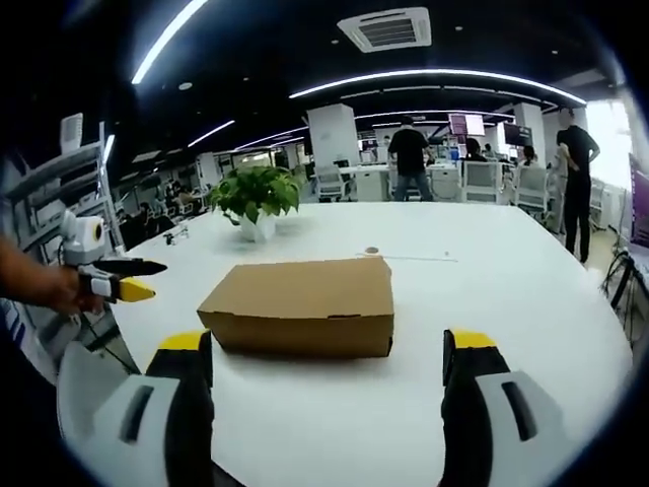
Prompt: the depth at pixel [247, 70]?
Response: Approximately 2.49 m

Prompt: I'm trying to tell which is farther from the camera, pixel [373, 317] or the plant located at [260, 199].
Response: The plant located at [260, 199]

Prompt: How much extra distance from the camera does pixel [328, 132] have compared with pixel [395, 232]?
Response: Approximately 4.59 m

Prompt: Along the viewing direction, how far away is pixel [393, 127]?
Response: Approximately 5.47 m

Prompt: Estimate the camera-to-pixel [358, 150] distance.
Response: Approximately 5.37 m

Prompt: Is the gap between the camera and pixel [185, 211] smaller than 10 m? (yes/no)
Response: Yes

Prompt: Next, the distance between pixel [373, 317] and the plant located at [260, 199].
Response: Approximately 0.61 m

